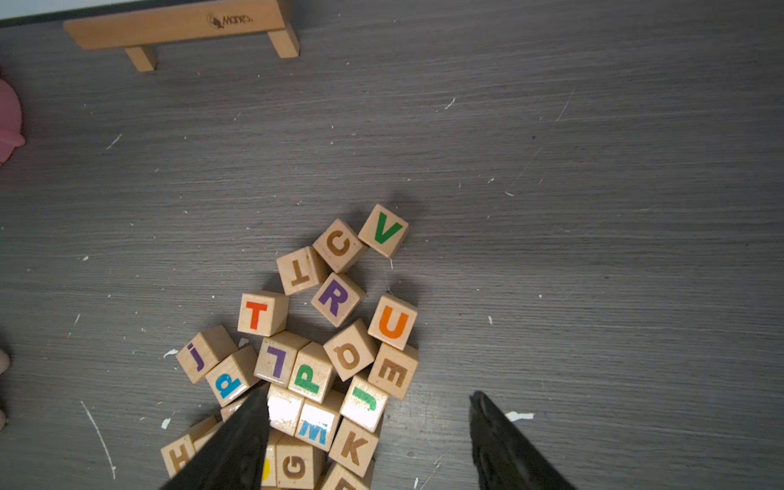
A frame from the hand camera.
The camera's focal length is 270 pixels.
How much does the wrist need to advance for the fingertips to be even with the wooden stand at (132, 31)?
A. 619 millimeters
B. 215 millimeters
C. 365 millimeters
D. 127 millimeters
B

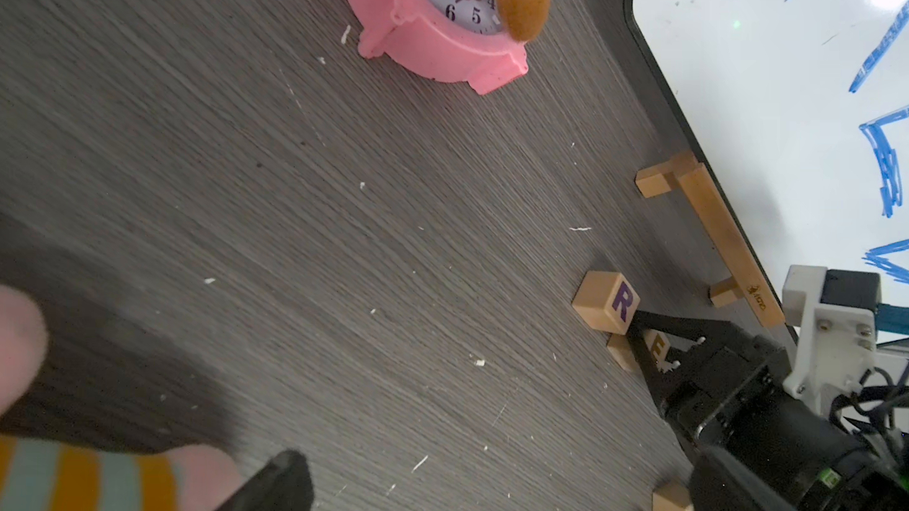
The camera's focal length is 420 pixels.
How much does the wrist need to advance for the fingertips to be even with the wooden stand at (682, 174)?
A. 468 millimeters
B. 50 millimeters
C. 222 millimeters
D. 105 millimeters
C

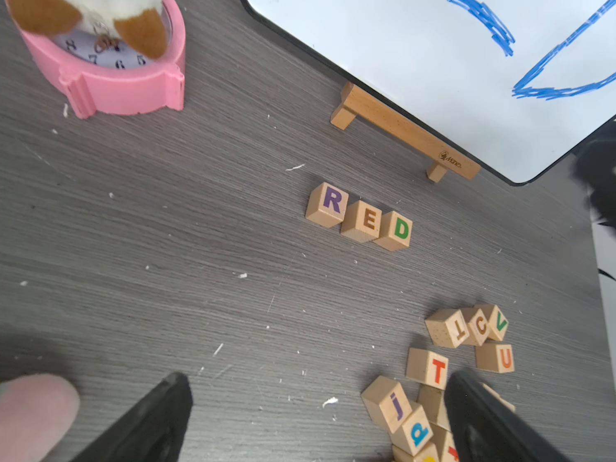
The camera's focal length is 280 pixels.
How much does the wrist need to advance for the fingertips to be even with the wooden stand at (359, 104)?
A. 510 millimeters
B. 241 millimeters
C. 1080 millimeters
B

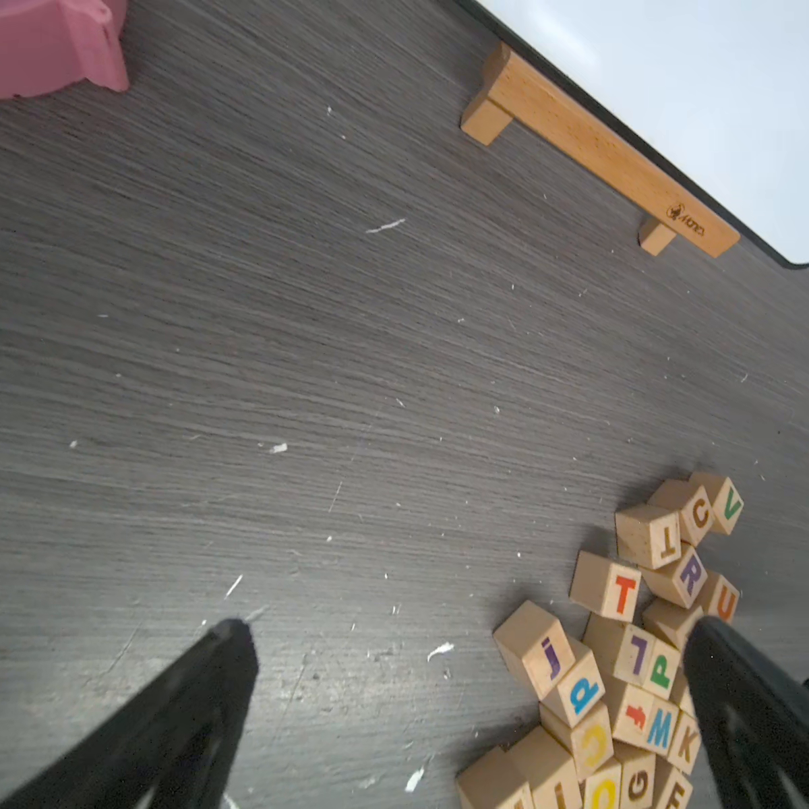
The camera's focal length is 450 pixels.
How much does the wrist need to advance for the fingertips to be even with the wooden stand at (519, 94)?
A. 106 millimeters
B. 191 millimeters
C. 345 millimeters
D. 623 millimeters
B

